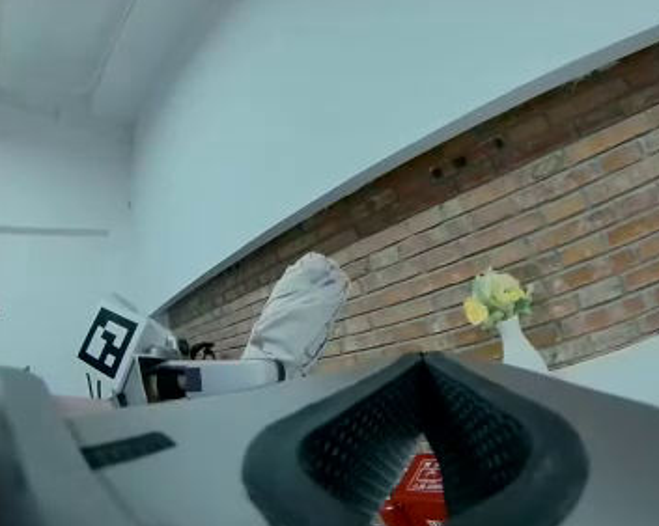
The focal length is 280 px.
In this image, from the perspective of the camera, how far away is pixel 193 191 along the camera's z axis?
4.608 ft

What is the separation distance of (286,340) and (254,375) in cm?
4.1

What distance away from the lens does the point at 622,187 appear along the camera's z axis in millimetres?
390

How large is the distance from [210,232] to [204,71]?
86.2 cm

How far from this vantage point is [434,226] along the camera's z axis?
736 millimetres

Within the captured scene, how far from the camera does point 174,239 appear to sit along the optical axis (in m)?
1.604

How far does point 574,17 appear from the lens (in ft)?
0.986

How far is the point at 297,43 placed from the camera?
86.5 cm

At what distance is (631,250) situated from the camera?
398 millimetres

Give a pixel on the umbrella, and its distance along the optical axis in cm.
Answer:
[299, 306], 27.5 cm

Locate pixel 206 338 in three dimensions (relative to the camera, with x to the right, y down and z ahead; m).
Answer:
(-0.745, 0.455, 1.770)

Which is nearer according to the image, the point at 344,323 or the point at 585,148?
the point at 585,148

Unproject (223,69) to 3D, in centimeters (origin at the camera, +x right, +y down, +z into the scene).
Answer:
(-57.3, -87.6, 120.8)

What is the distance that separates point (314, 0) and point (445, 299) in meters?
1.140

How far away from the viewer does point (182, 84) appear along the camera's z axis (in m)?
1.541

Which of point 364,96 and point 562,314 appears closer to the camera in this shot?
point 562,314

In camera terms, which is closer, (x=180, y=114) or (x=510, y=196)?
(x=510, y=196)

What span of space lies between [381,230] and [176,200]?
1247 mm
